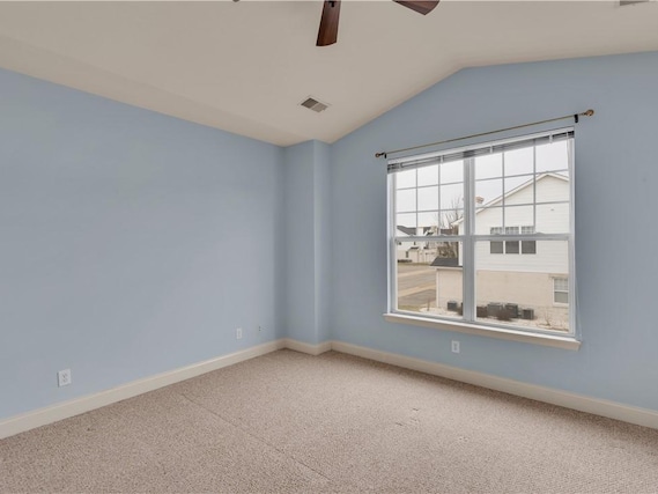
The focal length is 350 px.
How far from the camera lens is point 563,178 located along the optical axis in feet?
9.31

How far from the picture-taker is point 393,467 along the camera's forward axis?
79.9 inches

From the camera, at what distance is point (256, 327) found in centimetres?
404

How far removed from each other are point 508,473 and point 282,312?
2.90m

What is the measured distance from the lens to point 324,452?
217cm

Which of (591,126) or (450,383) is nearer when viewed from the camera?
(591,126)

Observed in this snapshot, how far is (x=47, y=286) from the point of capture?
98.9 inches

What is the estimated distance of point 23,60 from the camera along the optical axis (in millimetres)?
2261

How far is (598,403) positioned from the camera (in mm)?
2640

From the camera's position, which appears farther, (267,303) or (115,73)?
(267,303)

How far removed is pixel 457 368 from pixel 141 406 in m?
2.78

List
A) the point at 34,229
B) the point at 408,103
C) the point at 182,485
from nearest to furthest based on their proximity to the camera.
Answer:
the point at 182,485, the point at 34,229, the point at 408,103

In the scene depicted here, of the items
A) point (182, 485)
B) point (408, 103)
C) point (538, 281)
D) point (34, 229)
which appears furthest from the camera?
point (408, 103)

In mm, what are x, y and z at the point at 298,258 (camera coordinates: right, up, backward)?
(-371, -140, -4257)

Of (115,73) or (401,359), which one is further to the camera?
(401,359)

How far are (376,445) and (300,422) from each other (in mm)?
591

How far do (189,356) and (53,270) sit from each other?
1407 mm

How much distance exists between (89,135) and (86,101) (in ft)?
0.88

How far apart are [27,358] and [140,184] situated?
1.54 metres

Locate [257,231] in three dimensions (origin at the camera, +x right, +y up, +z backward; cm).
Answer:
(-84, 18, -406)

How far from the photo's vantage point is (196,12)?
2.16 metres

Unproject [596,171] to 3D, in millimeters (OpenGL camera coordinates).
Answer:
(2013, 568, -2652)

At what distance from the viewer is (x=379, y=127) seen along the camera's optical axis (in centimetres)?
384
